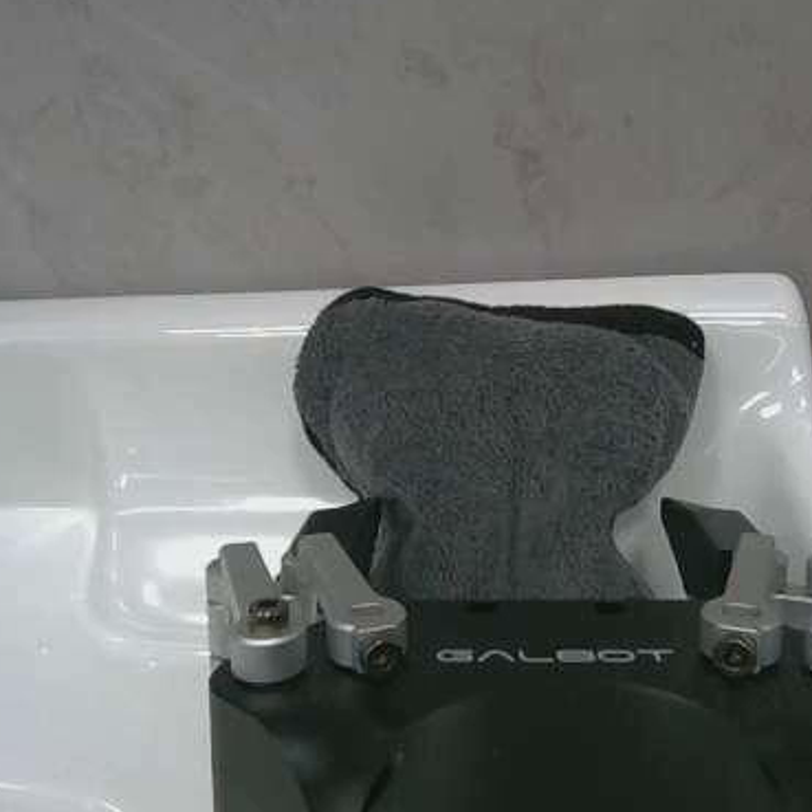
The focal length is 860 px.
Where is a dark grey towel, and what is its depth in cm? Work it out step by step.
Position in the image: (505, 430)
Edge pixels: (311, 438), (669, 461)
Size in pixels = sqrt((669 - 311)^2 + (461 - 438)^2) = 359 px
Actual size ≈ 9.5 cm
Distance from the camera = focal length * actual size / size in pixels = 860 * 9.5 / 359 = 22.8 cm
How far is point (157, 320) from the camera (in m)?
0.27
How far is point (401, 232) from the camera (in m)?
0.27
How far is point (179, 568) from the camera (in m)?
0.26
